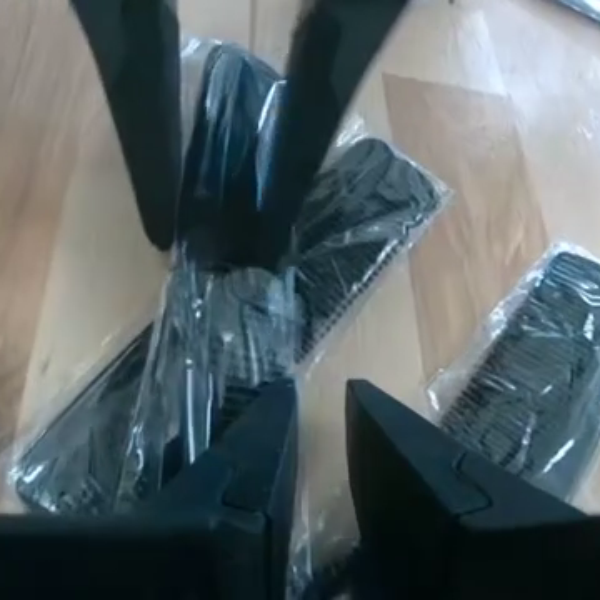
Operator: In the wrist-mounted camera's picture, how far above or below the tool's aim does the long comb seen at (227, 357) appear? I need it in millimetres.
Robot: up by 6 mm
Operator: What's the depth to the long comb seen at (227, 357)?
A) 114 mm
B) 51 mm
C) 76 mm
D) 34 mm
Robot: A) 114 mm
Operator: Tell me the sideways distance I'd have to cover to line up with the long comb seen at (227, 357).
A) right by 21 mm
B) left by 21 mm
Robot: B) left by 21 mm
